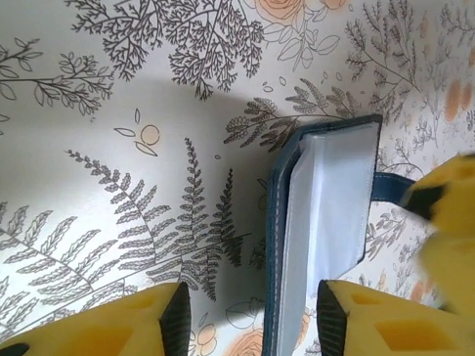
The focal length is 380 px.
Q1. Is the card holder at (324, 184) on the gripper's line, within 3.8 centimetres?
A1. no

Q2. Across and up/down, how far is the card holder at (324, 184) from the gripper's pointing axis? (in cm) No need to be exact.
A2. right 4; down 3

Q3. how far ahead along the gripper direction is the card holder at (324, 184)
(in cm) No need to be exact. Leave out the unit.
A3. 11

